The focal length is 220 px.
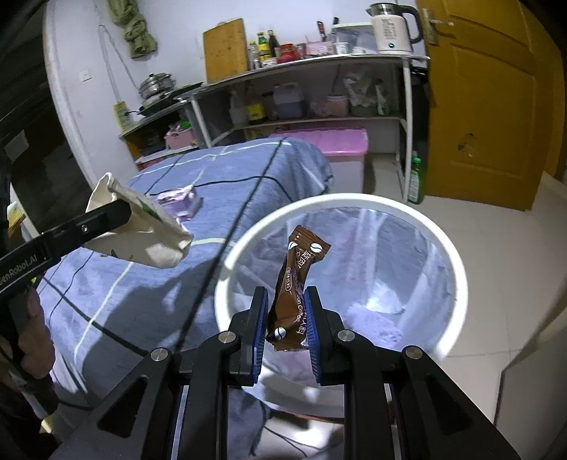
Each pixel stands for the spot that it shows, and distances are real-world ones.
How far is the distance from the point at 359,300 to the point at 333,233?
12.0 cm

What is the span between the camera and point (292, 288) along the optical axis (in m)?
0.113

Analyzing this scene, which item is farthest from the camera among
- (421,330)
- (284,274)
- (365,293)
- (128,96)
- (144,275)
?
(128,96)

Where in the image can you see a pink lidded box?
(322, 143)

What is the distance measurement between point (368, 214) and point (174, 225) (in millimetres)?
226

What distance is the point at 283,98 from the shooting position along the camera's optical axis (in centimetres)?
108.8

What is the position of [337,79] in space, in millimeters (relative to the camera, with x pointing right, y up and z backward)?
(310, 875, -1060)

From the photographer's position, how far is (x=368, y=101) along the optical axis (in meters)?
0.948

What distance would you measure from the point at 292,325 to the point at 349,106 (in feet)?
4.018

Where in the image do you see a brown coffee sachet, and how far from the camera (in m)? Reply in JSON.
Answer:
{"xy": [297, 288], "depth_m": 0.114}

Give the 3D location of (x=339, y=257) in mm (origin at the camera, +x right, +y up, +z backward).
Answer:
(79, -39, -309)

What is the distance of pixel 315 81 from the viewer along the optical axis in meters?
1.099

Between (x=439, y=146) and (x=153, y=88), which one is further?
(x=153, y=88)

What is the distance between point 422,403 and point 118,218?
0.181m

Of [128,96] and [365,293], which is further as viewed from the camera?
[128,96]

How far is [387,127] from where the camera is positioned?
3.807ft

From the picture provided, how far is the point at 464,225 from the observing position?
81.2cm

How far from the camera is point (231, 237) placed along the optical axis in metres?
0.268

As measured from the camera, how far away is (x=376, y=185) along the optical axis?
1184mm
